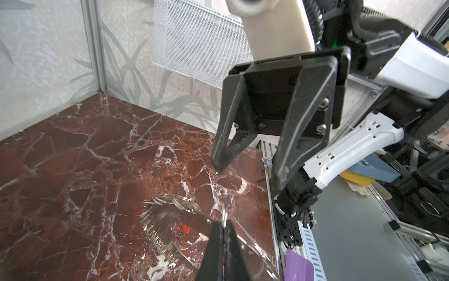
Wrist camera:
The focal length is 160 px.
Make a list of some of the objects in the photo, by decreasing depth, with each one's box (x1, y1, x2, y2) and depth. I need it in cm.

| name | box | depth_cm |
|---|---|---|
| white mesh panel | [152, 0, 253, 89] | 53.9 |
| purple plastic object | [285, 249, 314, 281] | 36.3 |

